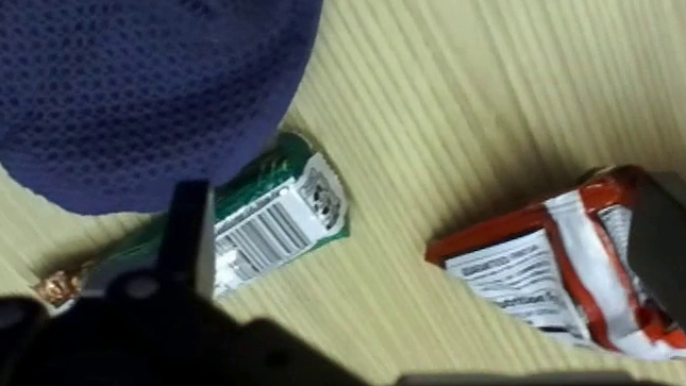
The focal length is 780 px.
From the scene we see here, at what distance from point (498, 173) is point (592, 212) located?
0.062 m

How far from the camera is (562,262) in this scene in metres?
0.288

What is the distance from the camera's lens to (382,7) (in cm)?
28.2

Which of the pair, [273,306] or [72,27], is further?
[273,306]

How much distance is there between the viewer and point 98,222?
31.6 centimetres

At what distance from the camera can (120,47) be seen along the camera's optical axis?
0.893ft

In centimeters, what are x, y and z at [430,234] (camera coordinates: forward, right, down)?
(34.3, 3.7, 1.7)

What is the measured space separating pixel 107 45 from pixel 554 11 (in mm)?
166

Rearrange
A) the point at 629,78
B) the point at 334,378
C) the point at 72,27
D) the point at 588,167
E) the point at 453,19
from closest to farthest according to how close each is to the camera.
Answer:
the point at 334,378 → the point at 72,27 → the point at 453,19 → the point at 629,78 → the point at 588,167

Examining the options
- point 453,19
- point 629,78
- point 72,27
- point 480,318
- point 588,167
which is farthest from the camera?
point 480,318

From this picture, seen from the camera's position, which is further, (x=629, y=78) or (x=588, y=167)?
(x=588, y=167)

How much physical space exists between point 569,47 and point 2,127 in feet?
0.711

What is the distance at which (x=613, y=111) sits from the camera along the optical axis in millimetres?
320

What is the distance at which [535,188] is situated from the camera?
337 mm

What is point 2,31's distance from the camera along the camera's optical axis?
0.854 feet

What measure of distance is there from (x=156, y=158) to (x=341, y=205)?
0.078 m

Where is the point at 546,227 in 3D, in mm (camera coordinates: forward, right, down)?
(287, 72, 12)

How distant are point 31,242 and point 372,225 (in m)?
0.143

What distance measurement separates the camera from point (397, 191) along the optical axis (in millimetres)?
328

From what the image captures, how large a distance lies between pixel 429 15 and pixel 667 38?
95mm

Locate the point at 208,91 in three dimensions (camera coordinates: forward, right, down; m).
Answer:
(0.283, -0.050, -0.037)

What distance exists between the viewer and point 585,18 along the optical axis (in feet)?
0.971

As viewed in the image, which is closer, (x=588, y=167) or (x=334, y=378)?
(x=334, y=378)
